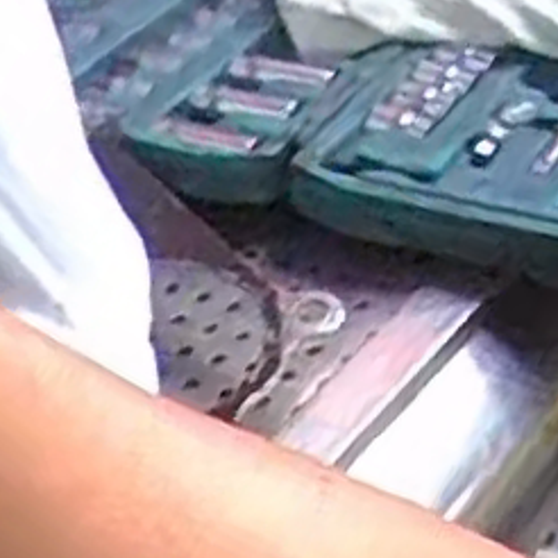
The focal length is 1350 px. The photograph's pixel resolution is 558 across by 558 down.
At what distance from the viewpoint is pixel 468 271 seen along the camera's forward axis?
0.507 metres

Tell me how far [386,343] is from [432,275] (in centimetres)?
3.6

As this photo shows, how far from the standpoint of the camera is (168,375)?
0.483m

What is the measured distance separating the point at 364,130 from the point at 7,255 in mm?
179

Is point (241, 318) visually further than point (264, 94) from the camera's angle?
No

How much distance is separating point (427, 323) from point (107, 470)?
201 mm

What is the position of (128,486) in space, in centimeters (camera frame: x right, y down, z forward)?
(-3.6, 4.9, 31.5)

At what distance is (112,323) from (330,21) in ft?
0.724

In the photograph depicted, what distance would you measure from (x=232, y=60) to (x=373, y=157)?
10.9 cm

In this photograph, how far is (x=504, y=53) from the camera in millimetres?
566

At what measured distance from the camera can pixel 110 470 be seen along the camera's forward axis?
1.032ft

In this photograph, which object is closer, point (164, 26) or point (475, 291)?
point (475, 291)

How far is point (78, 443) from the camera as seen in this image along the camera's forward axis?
1.027ft

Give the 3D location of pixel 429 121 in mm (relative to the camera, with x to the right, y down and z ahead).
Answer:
(61, -63, 557)

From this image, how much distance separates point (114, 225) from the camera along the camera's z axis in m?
0.462

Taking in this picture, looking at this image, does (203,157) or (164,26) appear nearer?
(203,157)

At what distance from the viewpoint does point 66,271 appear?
43.2 centimetres

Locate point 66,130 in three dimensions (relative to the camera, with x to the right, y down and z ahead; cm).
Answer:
(-7.2, -5.0, 46.0)

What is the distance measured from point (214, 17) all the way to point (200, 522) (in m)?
0.366

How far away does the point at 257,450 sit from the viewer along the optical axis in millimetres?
339

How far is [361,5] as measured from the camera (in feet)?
1.919
